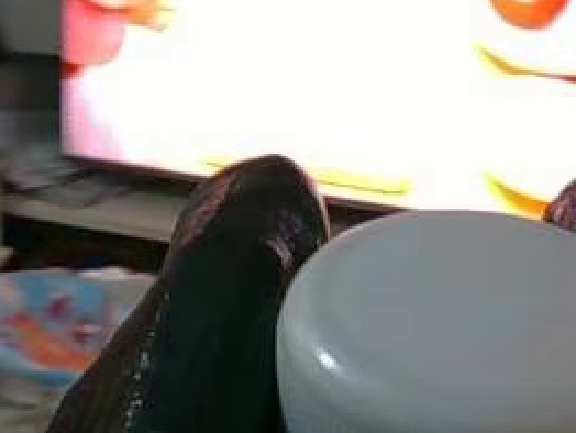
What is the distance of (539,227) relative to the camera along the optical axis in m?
0.074

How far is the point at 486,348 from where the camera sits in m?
0.062

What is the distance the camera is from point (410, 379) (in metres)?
0.059

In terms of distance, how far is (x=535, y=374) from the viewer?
60 mm

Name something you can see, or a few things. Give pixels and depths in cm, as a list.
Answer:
- white cap [475,398]: 5.8 cm

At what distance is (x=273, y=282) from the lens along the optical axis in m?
0.075

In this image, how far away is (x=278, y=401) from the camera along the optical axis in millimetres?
67

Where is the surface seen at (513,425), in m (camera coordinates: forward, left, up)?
(0.058, -0.015, -0.013)

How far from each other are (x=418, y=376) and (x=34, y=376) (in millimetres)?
1025

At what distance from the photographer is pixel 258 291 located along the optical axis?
7.3 centimetres

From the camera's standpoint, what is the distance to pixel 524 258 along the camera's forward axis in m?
0.070

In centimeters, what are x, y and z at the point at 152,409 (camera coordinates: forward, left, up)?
(6.3, 0.9, -1.3)
